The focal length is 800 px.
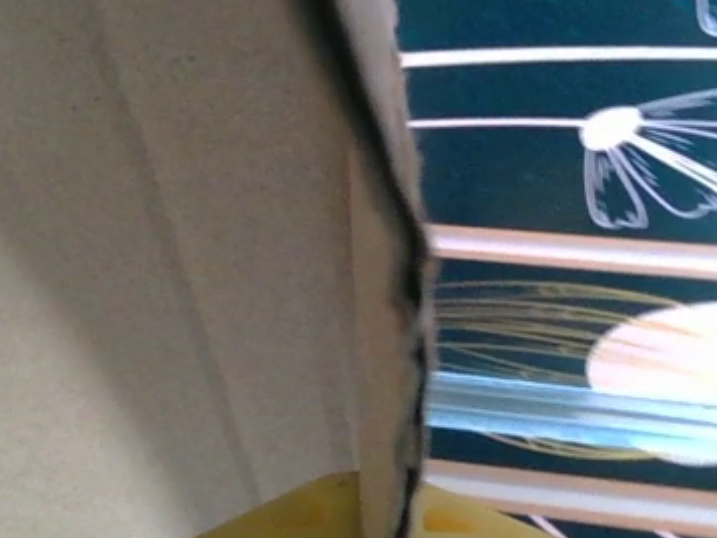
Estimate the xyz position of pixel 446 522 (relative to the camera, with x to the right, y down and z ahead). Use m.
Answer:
(0.009, 0.026, 0.084)

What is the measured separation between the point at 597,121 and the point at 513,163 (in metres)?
0.065

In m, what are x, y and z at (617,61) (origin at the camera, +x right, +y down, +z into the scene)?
(0.145, -0.116, 0.439)

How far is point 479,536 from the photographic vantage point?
78 millimetres

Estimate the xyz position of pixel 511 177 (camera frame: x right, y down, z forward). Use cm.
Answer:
(10.3, -6.2, 53.8)

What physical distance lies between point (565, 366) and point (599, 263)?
0.576 feet

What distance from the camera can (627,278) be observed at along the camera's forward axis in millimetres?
618

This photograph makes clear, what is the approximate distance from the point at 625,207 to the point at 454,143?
0.426ft

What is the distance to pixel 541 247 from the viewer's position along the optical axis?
603 millimetres

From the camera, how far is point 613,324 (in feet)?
2.218

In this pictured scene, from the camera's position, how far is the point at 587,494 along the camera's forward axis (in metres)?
0.769

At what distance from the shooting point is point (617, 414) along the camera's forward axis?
78.6 centimetres

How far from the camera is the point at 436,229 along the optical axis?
604 mm

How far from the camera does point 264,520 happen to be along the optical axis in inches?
3.20

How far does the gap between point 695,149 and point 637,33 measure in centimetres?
10.3

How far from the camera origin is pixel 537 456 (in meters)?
0.793
